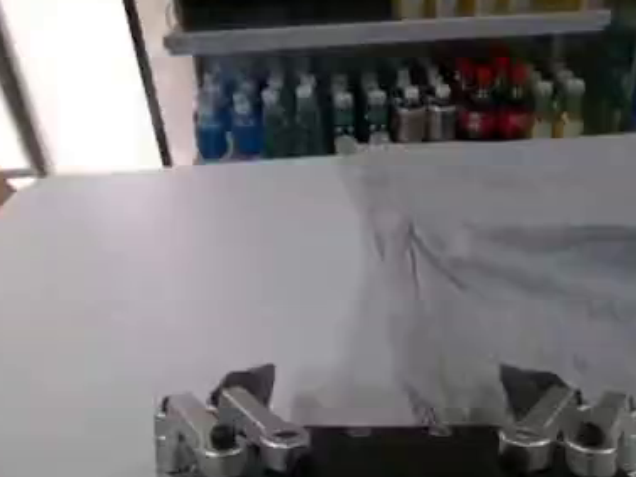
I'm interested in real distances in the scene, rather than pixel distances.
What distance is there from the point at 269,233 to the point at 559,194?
18.9 centimetres

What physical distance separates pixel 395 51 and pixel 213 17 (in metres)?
0.458

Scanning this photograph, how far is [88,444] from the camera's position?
222 mm

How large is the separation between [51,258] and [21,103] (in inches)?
67.38

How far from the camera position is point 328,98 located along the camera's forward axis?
4.002 feet

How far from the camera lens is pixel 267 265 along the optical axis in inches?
12.30

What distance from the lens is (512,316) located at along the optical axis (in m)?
0.262

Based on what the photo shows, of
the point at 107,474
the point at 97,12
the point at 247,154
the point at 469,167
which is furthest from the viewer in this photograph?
the point at 97,12

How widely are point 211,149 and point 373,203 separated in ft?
2.965

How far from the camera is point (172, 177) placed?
0.410 m

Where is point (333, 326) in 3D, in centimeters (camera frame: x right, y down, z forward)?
(0.8, 4.2, 26.7)

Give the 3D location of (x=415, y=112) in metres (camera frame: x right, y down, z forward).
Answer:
(0.208, -0.267, 1.164)

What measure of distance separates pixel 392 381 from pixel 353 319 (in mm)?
44

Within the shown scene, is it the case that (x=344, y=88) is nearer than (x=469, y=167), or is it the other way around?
(x=469, y=167)

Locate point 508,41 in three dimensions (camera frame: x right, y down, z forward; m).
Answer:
(0.451, -0.466, 1.283)

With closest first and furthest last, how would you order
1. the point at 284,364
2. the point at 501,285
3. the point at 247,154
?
the point at 284,364, the point at 501,285, the point at 247,154

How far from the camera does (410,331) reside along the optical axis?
0.259 metres

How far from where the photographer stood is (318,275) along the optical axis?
301 millimetres

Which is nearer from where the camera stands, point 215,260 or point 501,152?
point 215,260

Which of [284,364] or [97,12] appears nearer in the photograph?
[284,364]

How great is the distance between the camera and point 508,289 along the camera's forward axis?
0.279 metres

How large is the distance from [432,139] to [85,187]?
36.40 inches

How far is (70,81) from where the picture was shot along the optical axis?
1782mm
